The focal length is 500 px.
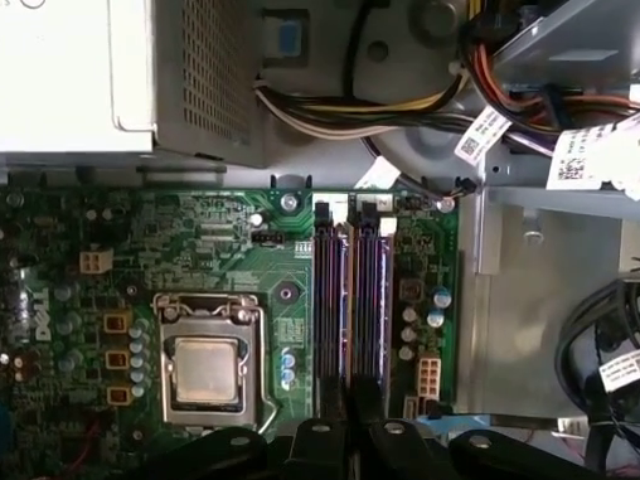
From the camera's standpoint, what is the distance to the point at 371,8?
0.758 feet

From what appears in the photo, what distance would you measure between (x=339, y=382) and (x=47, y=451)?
0.185 metres

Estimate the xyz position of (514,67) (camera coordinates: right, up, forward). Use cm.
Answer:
(7.3, 6.5, 18.8)

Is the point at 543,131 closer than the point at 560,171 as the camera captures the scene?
No

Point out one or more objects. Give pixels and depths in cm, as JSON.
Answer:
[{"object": "processor socket", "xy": [207, 371], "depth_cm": 23.8}, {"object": "power supply", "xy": [32, 35], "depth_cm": 8.7}]

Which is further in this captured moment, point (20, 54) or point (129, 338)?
point (129, 338)

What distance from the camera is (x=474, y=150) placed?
207 mm

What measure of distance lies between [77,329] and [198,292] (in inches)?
2.55

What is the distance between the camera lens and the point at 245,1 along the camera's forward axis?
18.4 centimetres

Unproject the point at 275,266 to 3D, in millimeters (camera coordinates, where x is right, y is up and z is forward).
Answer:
(-21, -13, 236)

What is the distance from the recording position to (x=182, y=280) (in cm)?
23.8

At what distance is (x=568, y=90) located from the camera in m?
0.223

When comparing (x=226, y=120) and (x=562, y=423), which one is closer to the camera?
(x=226, y=120)

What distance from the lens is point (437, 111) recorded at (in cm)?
23.0

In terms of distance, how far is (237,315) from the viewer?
0.237 metres

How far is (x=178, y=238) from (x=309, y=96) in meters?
0.092

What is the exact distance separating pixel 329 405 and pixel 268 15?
0.178 meters

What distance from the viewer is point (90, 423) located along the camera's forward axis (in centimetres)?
24.8
